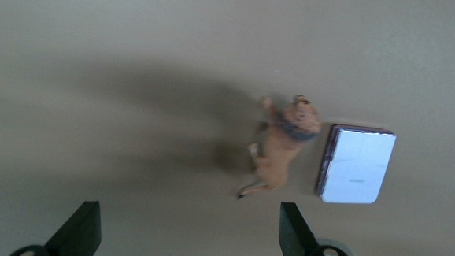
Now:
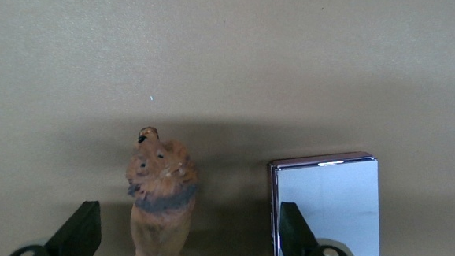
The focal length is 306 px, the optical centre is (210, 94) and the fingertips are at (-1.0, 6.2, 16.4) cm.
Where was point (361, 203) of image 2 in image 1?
[379, 159]
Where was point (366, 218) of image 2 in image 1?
[379, 168]
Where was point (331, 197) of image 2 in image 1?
[365, 152]
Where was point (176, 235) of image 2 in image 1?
[296, 155]
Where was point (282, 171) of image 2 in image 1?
[343, 132]
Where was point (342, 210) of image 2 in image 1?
[368, 161]
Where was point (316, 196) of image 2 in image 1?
[356, 150]
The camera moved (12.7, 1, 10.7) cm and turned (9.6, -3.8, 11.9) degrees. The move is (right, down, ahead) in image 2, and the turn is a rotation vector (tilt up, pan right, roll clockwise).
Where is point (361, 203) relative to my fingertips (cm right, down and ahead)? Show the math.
Same point in image 1: (379, 159)
Lens distortion: small
Without the rotation = (379, 159) rotated by (-9.6, 3.8, -11.9) degrees = (431, 176)
Parallax in x = 431 − 361 = 70 px
Pixels from centre = 431 − 210 = 221 px
Depth = (focal length × move right − pixels from centre × move ahead) ÷ parallax = (306 × 12.7 − 221 × 10.7) ÷ 70 = (3886.2 − 2364.7) ÷ 70 = 1521.5 ÷ 70 = 21.7 cm
Right of the camera = (x − centre x) × depth ÷ focal length = (361 − 210) × 21.7 ÷ 306 = 10.7 cm
Down from the camera = (y − centre y) × depth ÷ focal length = (203 − 94) × 21.7 ÷ 306 = 7.7 cm
From the fingertips = (right, down, depth) − fingertips = (10.7, 7.7, 21.7) − (-1.0, 6.2, 16.4) = (11.7, 1.5, 5.3) cm
Between the fingers? no
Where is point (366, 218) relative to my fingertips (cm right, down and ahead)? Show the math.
Same point in image 1: (379, 168)
Lens distortion: small
Without the rotation = (379, 168) rotated by (-9.6, 3.8, -11.9) degrees = (434, 186)
Parallax in x = 434 − 366 = 68 px
Pixels from centre = 434 − 210 = 224 px
Depth = (focal length × move right − pixels from centre × move ahead) ÷ parallax = (306 × 12.7 − 224 × 10.7) ÷ 68 = (3886.2 − 2396.8) ÷ 68 = 1489.4 ÷ 68 = 21.9 cm
Right of the camera ≈ 11.3 cm
Down from the camera ≈ 9.0 cm
From the fingertips = (right, down, depth) − fingertips = (11.3, 9.0, 21.9) − (-1.0, 6.2, 16.4) = (12.3, 2.8, 5.5) cm
Between the fingers? no
